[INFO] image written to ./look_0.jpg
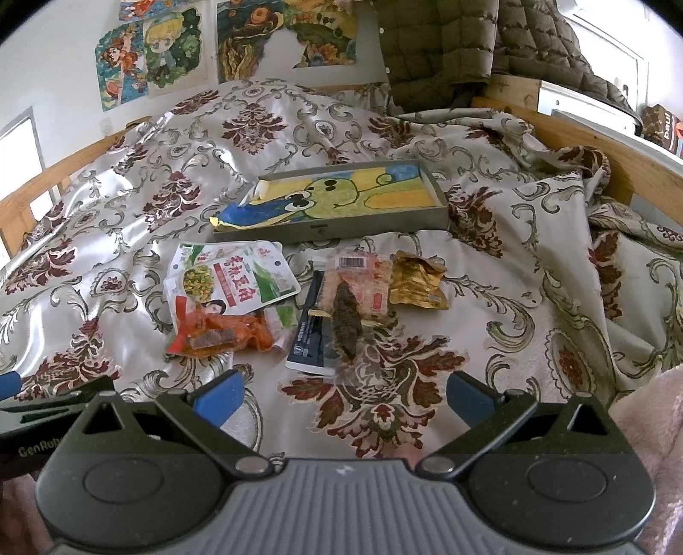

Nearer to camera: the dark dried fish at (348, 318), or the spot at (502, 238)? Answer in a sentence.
Of the dark dried fish at (348, 318) and the spot at (502, 238), nearest the camera position is the dark dried fish at (348, 318).
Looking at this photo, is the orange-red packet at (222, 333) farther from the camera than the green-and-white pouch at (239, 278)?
no
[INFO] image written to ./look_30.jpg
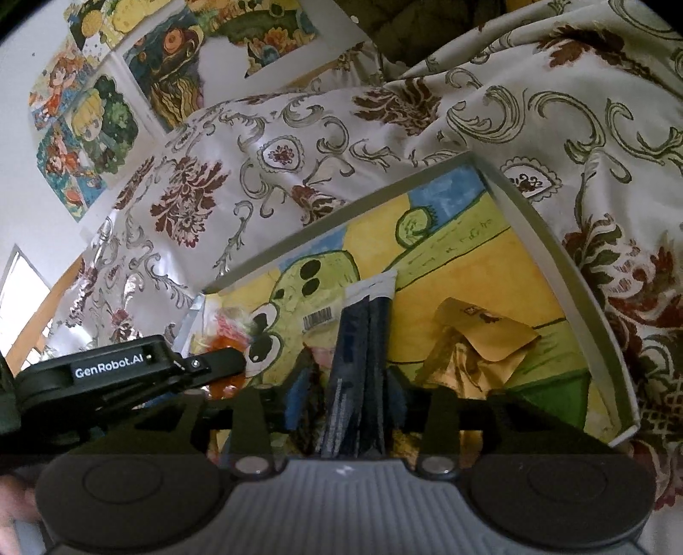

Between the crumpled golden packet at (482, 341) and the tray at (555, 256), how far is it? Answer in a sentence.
The segment joining the tray at (555, 256) and the crumpled golden packet at (482, 341) has a length of 6.1 cm.
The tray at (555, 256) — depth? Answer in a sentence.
The tray at (555, 256) has a depth from the camera of 13.9 cm.
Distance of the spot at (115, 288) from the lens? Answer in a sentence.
Measured from the camera, the spot at (115, 288) is 44.8 cm away.
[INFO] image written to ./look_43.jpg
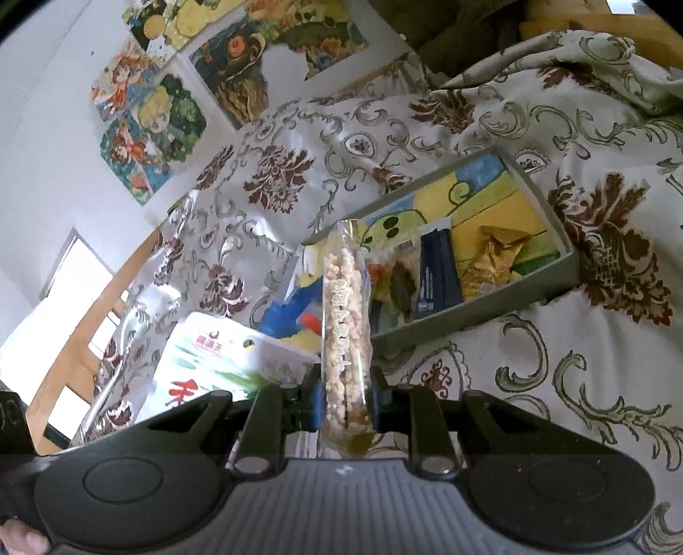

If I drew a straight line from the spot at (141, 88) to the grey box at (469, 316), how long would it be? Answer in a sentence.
The distance separating the spot at (141, 88) and the grey box at (469, 316) is roughly 131.1 cm.
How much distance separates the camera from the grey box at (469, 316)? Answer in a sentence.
The grey box at (469, 316) sits 24.2 cm from the camera.
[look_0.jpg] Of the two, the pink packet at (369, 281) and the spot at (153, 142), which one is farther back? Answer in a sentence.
Of the pink packet at (369, 281) and the spot at (153, 142), the more remote from the camera is the spot at (153, 142).
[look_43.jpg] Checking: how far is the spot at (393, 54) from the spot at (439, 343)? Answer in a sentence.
Going straight from the spot at (393, 54) to the spot at (439, 343) covers 98.2 cm.
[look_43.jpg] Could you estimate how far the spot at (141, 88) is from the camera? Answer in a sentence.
The camera is separated from the spot at (141, 88) by 80.6 cm.
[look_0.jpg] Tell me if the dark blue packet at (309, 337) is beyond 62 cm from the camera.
no
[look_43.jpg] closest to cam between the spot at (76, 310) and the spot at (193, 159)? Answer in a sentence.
Comparing the spot at (76, 310) with the spot at (193, 159), the nearer to the camera is the spot at (193, 159).
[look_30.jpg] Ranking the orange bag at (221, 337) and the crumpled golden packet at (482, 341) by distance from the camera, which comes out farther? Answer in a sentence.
When the orange bag at (221, 337) and the crumpled golden packet at (482, 341) are compared by camera distance, the farther is the orange bag.
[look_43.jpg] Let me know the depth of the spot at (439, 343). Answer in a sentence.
The spot at (439, 343) has a depth from the camera of 26.2 cm.
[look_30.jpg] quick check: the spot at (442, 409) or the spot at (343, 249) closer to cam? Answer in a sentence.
Looking at the spot at (442, 409) and the spot at (343, 249), the camera sits closer to the spot at (442, 409).
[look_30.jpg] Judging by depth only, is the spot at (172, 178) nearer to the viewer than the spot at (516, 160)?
no
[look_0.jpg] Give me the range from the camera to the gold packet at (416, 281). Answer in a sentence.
The scene depth at the gold packet at (416, 281) is 35.5 cm.
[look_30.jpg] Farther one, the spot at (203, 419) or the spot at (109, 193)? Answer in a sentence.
Between the spot at (203, 419) and the spot at (109, 193), the object deeper in the scene is the spot at (109, 193).
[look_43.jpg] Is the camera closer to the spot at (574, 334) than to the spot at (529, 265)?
yes
